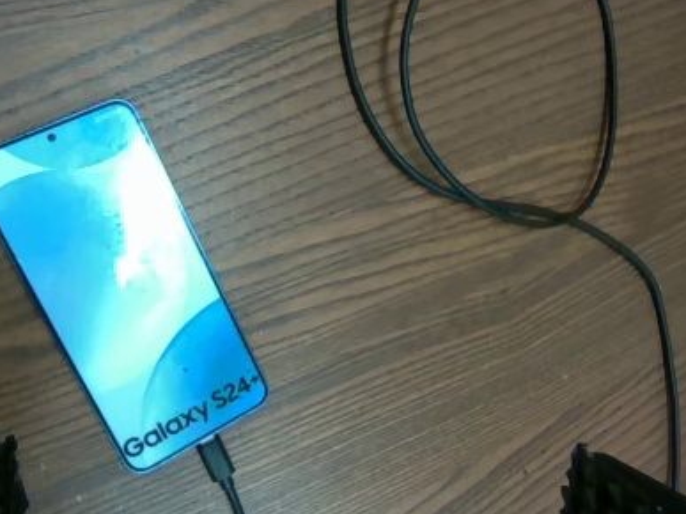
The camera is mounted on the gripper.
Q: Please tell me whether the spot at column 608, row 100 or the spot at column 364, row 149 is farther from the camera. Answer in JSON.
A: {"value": "spot at column 608, row 100"}
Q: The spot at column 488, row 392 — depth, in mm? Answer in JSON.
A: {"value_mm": 346}
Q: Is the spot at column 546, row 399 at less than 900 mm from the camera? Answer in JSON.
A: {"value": true}
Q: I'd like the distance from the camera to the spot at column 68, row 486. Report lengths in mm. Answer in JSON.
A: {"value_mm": 250}
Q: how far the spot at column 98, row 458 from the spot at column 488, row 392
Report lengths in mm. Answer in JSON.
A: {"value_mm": 218}
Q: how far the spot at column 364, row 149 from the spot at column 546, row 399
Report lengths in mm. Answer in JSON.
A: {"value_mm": 193}
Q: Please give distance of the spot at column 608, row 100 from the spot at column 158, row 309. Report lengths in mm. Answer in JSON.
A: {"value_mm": 306}
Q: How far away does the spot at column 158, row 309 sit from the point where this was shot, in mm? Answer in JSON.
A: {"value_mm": 257}
